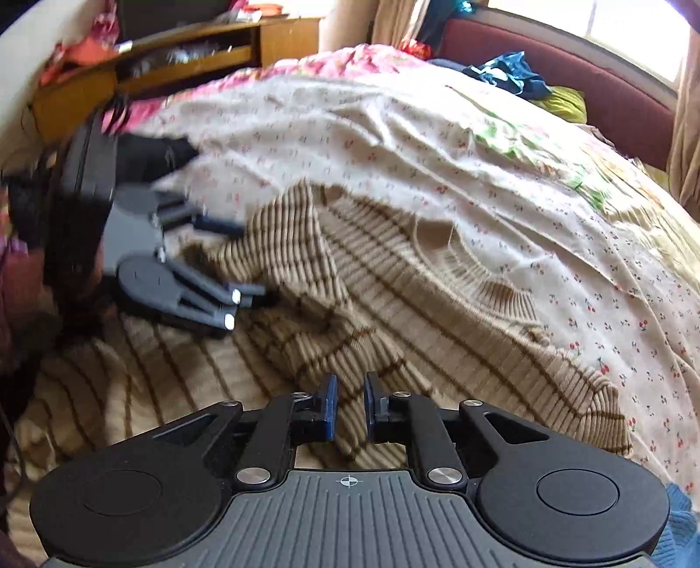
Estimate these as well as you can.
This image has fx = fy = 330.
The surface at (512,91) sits 132.9 cm from the camera.
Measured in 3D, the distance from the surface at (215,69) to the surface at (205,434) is 151.1 cm.
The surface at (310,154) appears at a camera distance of 42.5 cm.
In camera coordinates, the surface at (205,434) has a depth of 6.8 cm.
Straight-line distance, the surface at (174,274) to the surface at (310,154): 30.0 cm.
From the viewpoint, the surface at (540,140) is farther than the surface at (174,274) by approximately 36.4 cm.
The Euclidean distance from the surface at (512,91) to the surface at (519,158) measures 135.7 cm.
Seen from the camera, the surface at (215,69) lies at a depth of 103.8 cm.
